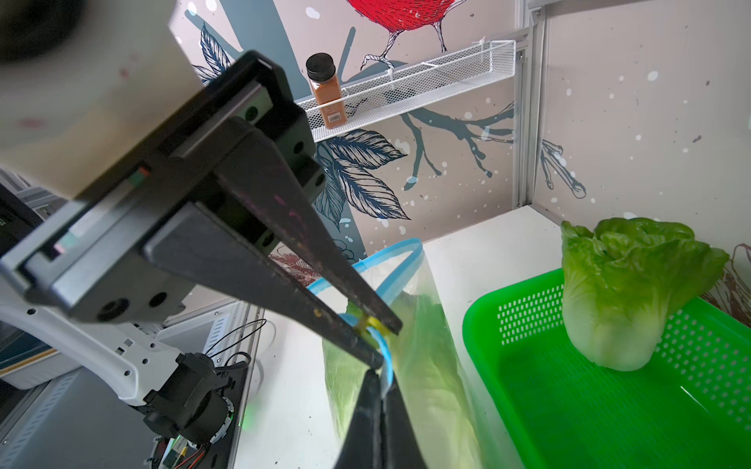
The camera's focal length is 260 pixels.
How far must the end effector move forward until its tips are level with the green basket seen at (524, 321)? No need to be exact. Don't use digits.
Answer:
Twenty-four centimetres
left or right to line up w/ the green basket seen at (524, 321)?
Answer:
Right
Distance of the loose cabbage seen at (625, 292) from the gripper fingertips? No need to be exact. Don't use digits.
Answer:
Thirty-four centimetres
